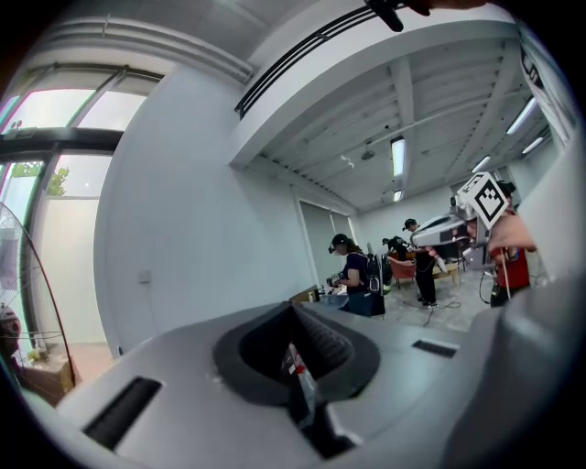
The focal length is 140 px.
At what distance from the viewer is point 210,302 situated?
0.920 meters

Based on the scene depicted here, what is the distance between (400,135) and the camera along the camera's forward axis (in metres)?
1.422

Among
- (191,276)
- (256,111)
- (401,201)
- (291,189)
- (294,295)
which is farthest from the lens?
(401,201)

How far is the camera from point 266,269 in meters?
1.430

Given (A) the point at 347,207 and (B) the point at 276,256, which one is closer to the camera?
(B) the point at 276,256

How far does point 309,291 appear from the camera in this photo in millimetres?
1764

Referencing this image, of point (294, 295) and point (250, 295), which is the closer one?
point (250, 295)

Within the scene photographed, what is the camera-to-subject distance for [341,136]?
1.564 meters

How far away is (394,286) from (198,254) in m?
4.234

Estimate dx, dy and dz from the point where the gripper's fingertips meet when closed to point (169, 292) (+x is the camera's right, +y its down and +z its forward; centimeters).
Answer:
(-85.3, 35.8, 61.6)

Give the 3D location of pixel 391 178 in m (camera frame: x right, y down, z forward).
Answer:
(2.535, -1.412, 2.917)

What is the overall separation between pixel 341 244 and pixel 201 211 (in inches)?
55.45

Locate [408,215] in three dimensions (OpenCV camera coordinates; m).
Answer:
(3.707, -0.566, 3.573)

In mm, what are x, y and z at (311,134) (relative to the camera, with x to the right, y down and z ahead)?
(247, -1227, 1473)

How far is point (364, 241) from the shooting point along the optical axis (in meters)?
4.285

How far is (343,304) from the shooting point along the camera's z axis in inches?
57.66

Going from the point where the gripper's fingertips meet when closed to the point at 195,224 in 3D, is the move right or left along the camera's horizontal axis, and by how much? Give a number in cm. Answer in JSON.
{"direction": "left", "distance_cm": 79.7}

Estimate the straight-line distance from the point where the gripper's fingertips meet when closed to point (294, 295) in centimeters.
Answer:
167.5

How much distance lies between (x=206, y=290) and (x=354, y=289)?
1390 millimetres

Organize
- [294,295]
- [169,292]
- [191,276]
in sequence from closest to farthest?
[169,292], [191,276], [294,295]

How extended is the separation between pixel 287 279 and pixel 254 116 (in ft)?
5.941

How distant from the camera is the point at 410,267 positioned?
97.30 inches

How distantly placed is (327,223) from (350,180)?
110.8 cm

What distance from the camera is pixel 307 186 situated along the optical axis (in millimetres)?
2437

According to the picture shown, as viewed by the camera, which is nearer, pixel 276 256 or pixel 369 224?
pixel 276 256

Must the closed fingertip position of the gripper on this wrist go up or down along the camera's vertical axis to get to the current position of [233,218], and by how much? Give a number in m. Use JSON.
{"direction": "up", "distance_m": 0.202}

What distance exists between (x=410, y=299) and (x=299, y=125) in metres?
3.612
